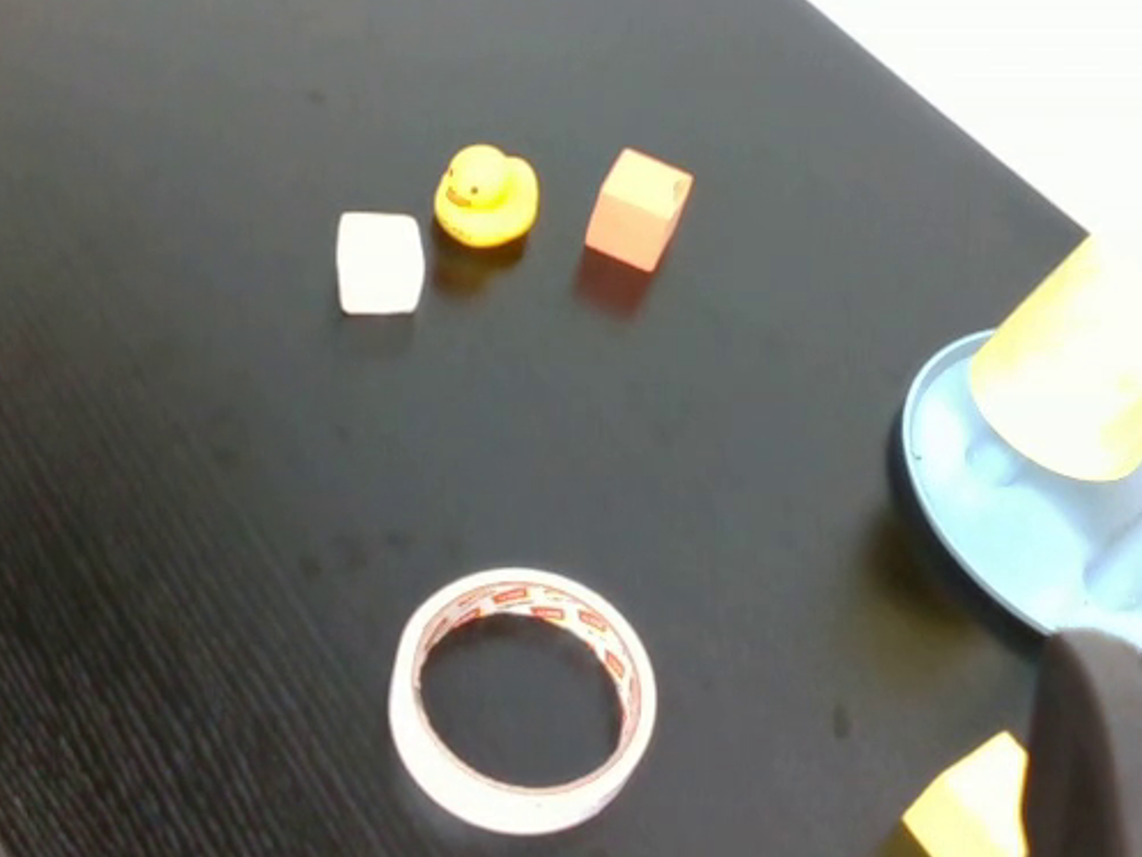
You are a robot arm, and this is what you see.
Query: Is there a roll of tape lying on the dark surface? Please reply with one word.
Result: Yes
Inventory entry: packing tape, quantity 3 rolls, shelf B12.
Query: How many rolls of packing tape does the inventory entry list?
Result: The entry lists 3 rolls of packing tape.
Query: Find the distance between the white block at (377,260) and the camera. Use centimeters.
Result: 58.8 cm
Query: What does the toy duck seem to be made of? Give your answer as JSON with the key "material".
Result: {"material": "rubber or plastic"}
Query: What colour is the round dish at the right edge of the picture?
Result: Light blue
Query: Before I do anything, I need to know how wide the white block at (377,260) is. Use centimeters.
Result: 3.8 cm
Query: What gripper opening do I need for the duck at (483,196), in centimeters?
Result: 4.7 cm
